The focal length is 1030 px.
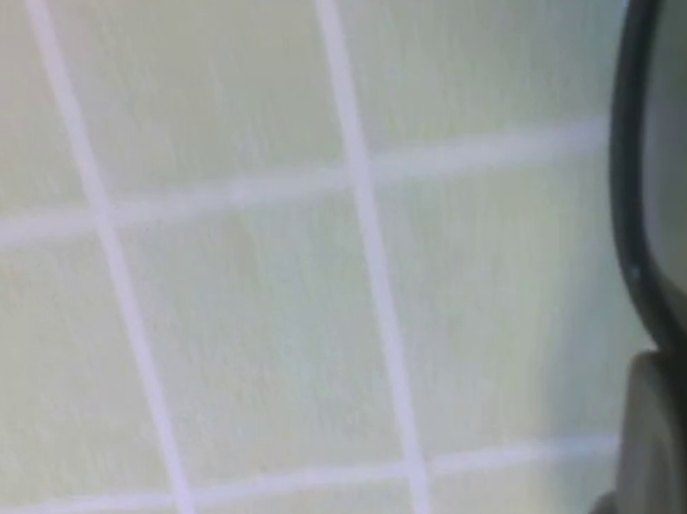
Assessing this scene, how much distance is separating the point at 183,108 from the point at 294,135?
0.017 m

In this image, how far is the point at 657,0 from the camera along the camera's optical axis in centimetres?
14.5

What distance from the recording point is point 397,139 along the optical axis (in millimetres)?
156

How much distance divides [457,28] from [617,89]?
25mm

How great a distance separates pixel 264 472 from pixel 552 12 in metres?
0.090

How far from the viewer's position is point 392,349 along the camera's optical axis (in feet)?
0.554

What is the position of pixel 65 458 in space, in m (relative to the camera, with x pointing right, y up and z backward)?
(-0.048, -0.035, -0.182)

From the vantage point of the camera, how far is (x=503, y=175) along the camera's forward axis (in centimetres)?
15.7

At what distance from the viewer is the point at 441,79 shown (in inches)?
6.00

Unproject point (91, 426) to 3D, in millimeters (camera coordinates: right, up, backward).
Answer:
(-43, -29, -179)

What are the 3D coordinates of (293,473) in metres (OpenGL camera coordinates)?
(-0.009, -0.037, -0.179)

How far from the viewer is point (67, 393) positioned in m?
0.177

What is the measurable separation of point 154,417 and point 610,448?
7.7cm

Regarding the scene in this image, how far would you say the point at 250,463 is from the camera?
17.9 centimetres

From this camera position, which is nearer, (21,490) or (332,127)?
(332,127)

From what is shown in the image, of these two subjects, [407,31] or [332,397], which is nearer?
[407,31]

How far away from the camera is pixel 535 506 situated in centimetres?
17.7

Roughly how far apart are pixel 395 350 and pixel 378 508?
1.19 inches

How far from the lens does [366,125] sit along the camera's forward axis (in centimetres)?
15.6

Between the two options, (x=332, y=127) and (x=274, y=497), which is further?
(x=274, y=497)
